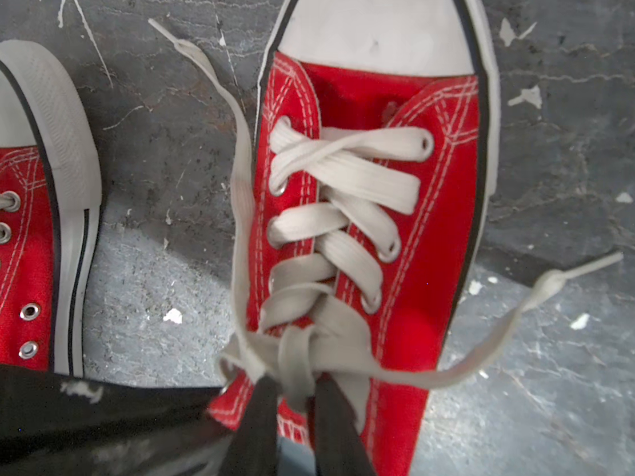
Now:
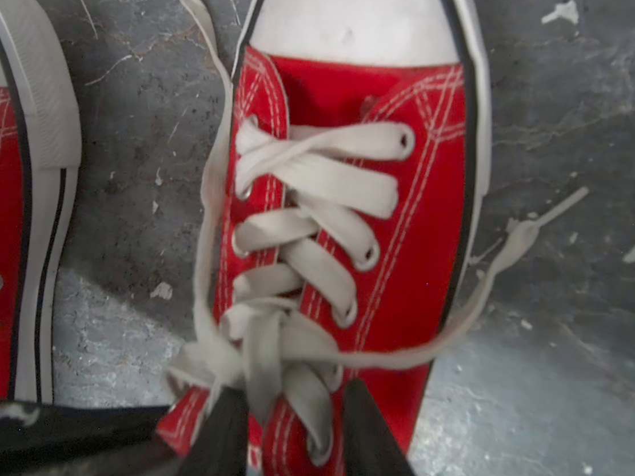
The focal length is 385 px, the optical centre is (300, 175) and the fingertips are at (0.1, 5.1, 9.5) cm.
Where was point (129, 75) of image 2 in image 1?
[141, 123]
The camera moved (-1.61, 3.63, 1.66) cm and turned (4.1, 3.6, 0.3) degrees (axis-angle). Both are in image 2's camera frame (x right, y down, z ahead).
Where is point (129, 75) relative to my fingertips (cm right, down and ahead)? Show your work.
Match in image 1: (141, 123)
Lens distortion: small
Corrected for the turn = (141, 123) rotated by (-4.1, -3.6, -0.3) degrees = (113, 151)
Parallax in y = 151 - 75 = 76 px
Pixels from centre = 151 - 175 = -24 px
Depth = (focal length * move down - pixels from centre * move ahead) / parallax = (385 * 3.63 - (-24) * 1.66) / 76 = (1397.55 - (-39.84)) / 76 = 1437.39 / 76 = 18.9 cm
Right of the camera ~ -8.3 cm
Down from the camera ~ -4.6 cm
Offset = (right, down, depth) - fingertips = (-8.3, -4.6, 18.9) - (0.1, 5.1, 9.5) = (-8.4, -9.7, 9.4) cm
If I closed now, would that point be between the fingertips? no
